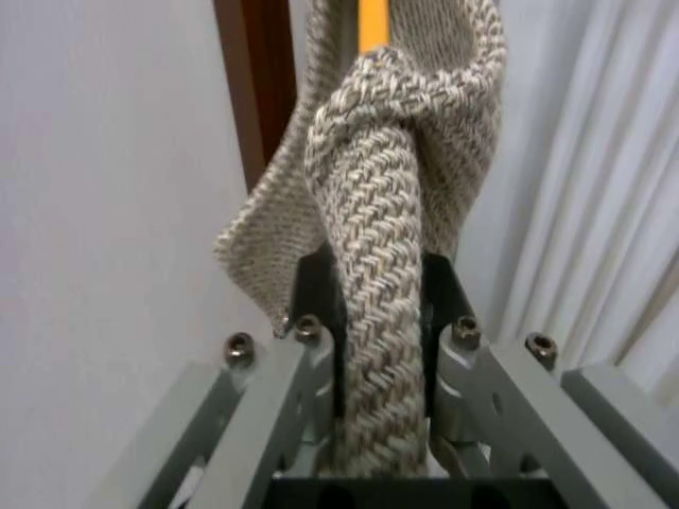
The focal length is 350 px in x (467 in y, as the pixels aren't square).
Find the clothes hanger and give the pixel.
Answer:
(373, 23)

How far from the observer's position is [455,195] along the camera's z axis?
12.6 cm

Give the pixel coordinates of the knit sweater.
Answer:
(383, 179)
